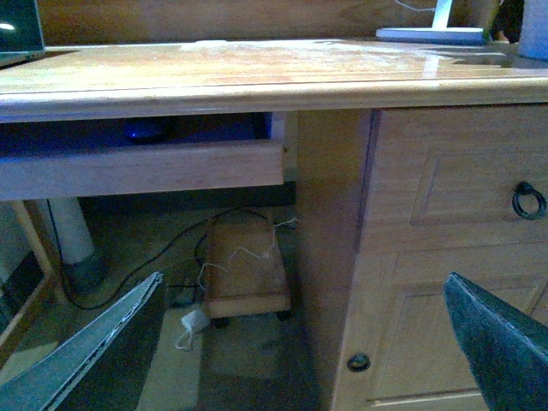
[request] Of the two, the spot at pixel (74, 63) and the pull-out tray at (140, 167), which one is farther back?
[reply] The spot at pixel (74, 63), by depth.
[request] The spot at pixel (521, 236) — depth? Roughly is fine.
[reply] That's 45 centimetres.
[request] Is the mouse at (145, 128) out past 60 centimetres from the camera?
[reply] no
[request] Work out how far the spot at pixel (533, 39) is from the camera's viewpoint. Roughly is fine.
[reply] Close to 42 centimetres.
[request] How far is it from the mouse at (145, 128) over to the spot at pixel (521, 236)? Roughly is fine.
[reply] Estimated: 49 centimetres.
